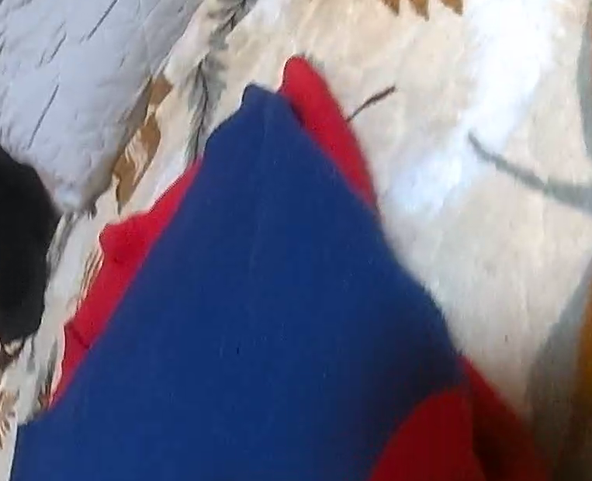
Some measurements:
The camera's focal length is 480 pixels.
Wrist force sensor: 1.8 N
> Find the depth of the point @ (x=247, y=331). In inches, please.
6.7 in
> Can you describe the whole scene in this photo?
A piece of blue fabric with red parts showing along its edges lies on a cream-coloured cloth patterned with leaf-like shapes in grey and brown. A pale grey quilted item is in the upper left corner, with something black at the left edge. The image is somewhat blurry.
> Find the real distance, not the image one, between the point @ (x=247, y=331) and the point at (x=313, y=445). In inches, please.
2.2 in
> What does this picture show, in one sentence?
It shows a blue and red piece of fabric lying on a light patterned cloth, next to a pale quilted item.
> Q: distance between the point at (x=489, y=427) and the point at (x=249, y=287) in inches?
4.2 in
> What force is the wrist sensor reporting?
1.8 N
